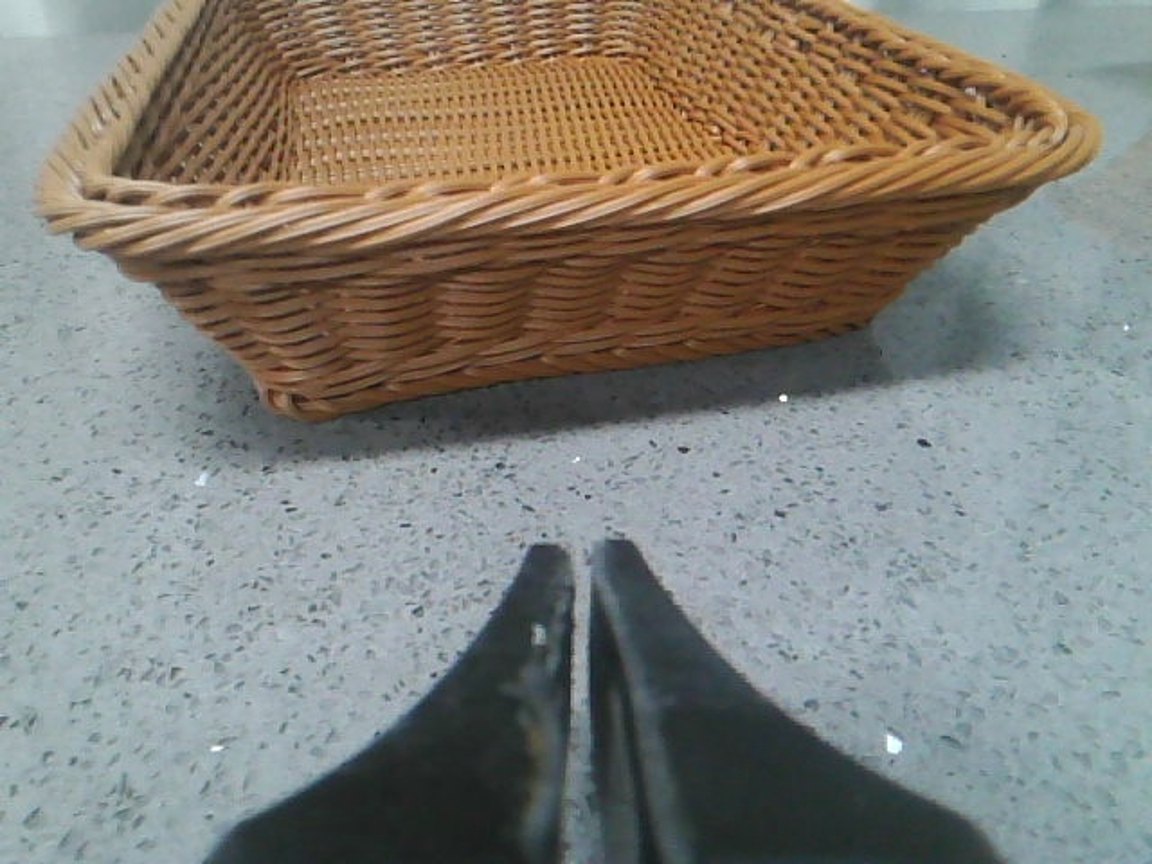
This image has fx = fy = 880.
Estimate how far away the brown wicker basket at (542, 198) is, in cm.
18.8
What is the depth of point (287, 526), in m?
0.191
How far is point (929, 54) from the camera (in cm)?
26.7
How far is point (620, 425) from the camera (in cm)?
22.3
